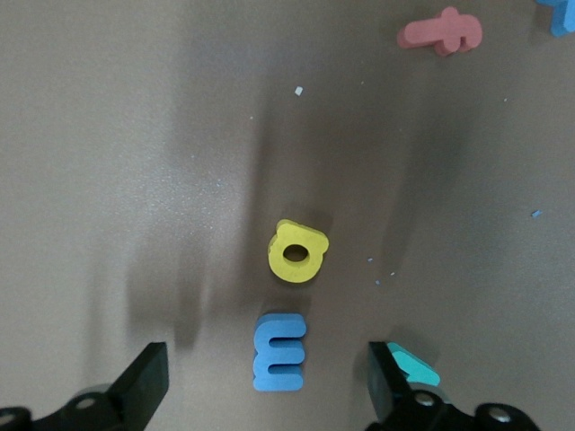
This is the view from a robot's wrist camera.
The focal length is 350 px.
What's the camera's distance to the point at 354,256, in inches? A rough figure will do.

Approximately 7 inches.

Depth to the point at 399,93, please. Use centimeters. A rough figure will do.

The point at 399,93 sits about 15 centimeters away.

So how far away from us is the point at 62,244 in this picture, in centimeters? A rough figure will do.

Approximately 15 centimeters.

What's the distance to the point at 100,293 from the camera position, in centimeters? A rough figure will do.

16 centimeters or so.

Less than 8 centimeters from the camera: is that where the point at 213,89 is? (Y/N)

N.

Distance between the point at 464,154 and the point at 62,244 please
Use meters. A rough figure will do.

About 0.19 meters, straight-line.

